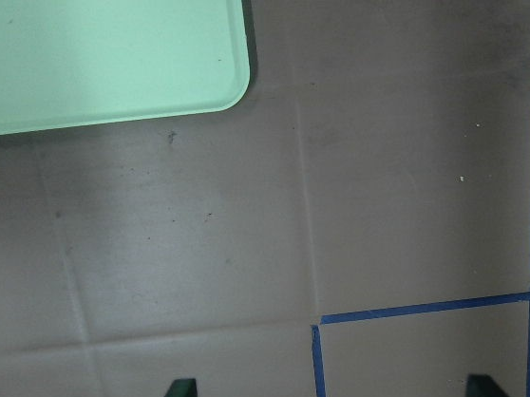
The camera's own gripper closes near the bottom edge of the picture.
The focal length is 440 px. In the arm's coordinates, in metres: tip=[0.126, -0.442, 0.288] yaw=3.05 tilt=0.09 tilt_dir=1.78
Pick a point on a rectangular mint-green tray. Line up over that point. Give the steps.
Rectangular mint-green tray: pixel (76, 62)
Where the gripper would land: (302, 232)
Gap right in the picture ~ -0.199 m
Gap up in the picture ~ 0.164 m
Picture right, in the arm's axes = (cos(yaw), sin(yaw)) = (cos(3.05), sin(3.05)) = (-0.996, 0.091)
Picture up, in the arm's axes = (-sin(yaw), cos(yaw)) = (-0.091, -0.996)
Move = gap right * picture right + gap up * picture up = -0.199 * (-0.996, 0.091) + 0.164 * (-0.091, -0.996) = (0.183, -0.181) m
New position = tip + move = (0.126, -0.442) + (0.183, -0.181) = (0.309, -0.623) m
Distance to move = sqrt(0.183**2 + (-0.181)**2) = 0.257 m
Already lined up (within 0.02 m)? 0.257 >= 0.02, so no
